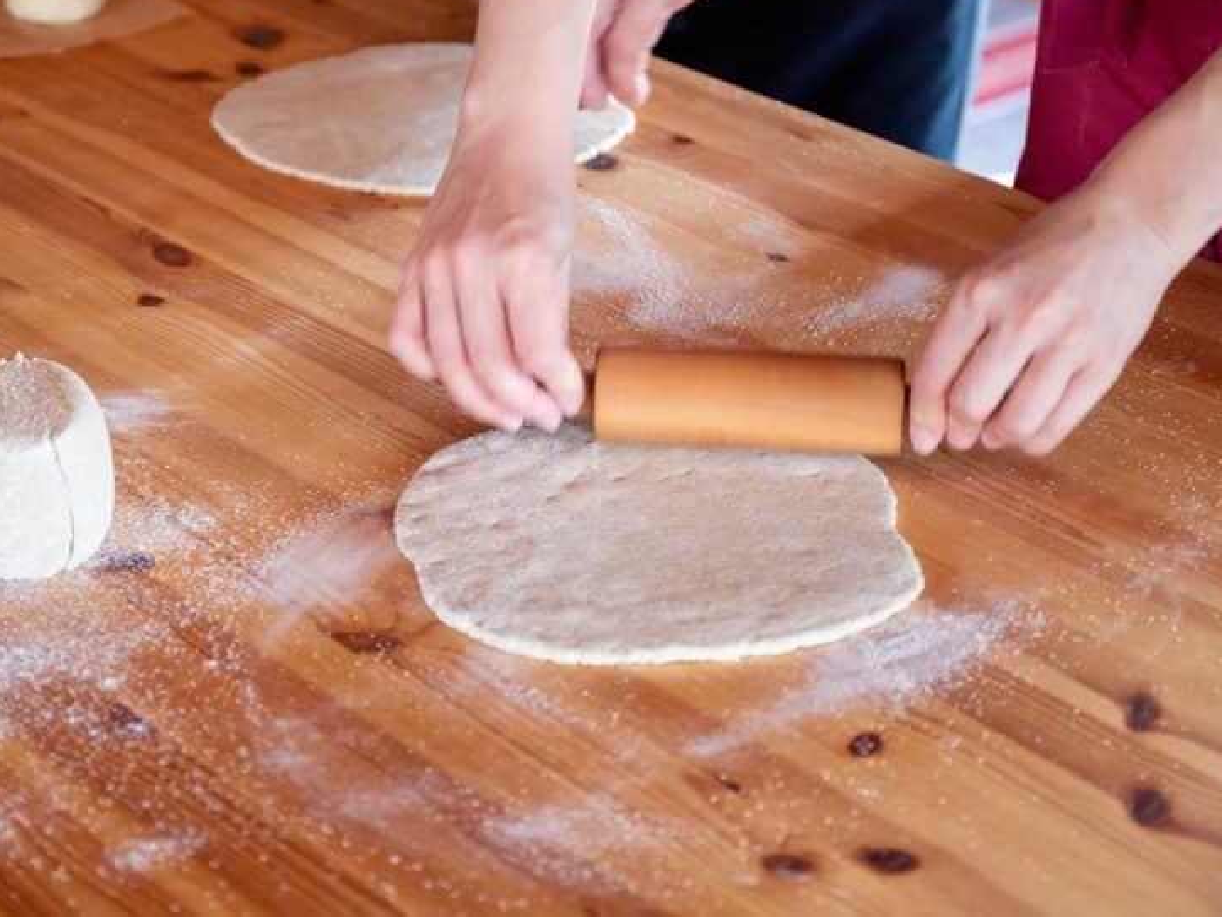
The width across the rolling pin near (750, 401) works out to 0.05 m.
